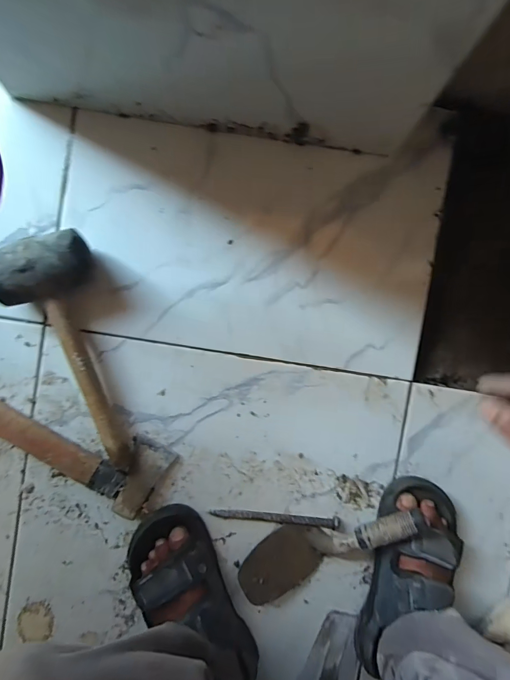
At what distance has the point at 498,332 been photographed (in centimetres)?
53.9

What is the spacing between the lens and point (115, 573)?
0.506 metres

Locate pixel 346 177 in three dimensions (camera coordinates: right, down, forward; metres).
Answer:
(0.122, -0.217, 0.493)

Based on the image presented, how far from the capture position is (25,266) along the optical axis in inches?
16.00

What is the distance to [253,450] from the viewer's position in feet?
1.666

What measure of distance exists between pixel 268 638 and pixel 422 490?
30.4cm

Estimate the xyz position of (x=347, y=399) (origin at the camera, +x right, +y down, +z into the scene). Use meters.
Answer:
(0.128, 0.083, 0.514)

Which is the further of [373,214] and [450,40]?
[373,214]

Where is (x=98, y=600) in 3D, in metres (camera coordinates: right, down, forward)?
(-0.215, 0.358, 0.508)

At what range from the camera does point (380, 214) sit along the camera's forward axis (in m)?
0.498

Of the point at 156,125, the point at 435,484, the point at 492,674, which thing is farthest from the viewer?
the point at 435,484

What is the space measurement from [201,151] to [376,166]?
0.232 meters

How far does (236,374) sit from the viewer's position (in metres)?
0.501

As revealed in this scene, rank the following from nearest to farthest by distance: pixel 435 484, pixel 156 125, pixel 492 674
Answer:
pixel 492 674
pixel 156 125
pixel 435 484

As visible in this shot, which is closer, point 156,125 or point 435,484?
point 156,125

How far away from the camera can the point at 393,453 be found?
1.709 ft

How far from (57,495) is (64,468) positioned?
54mm

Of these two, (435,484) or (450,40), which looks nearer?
(450,40)

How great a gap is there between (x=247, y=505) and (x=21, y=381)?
13.53 inches

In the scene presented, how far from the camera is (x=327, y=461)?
1.696 ft

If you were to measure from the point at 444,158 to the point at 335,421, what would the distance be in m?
0.389

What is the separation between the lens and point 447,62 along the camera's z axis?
1.142ft

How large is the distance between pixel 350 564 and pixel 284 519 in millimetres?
121
